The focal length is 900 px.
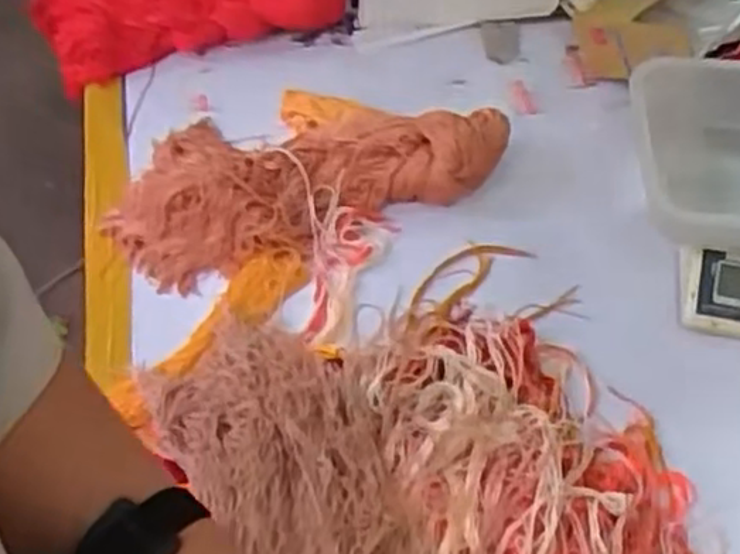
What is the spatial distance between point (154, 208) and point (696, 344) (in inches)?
21.06

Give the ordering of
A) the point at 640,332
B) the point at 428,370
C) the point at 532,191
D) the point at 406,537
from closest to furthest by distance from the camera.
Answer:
1. the point at 406,537
2. the point at 428,370
3. the point at 640,332
4. the point at 532,191

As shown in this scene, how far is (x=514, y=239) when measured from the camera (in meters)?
0.92

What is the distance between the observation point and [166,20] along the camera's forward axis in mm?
1011

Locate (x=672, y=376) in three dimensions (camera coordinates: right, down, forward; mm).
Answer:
(281, 92, 841)

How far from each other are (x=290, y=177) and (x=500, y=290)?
236 millimetres

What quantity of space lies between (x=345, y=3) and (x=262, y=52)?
118 millimetres

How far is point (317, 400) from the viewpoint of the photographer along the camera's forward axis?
2.505 ft

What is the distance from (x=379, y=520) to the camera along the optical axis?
68.0cm

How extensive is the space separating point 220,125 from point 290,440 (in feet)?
1.34

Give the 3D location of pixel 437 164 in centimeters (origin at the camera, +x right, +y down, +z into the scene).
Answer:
(6.8, -11.3, 90.6)

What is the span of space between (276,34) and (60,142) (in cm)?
115.7

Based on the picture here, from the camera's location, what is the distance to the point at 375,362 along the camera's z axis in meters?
0.80

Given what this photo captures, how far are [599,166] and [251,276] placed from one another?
1.273 ft

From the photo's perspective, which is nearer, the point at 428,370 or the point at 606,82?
the point at 428,370

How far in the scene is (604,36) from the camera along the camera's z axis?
99.7 cm

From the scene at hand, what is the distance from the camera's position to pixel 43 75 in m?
2.00

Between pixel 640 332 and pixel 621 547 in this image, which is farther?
pixel 640 332

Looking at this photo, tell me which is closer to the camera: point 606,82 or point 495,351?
point 495,351

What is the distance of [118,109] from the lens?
99.5 cm

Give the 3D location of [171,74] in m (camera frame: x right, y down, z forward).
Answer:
(-0.225, -0.231, 1.019)

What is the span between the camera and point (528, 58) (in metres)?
1.07

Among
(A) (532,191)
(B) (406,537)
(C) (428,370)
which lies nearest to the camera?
(B) (406,537)
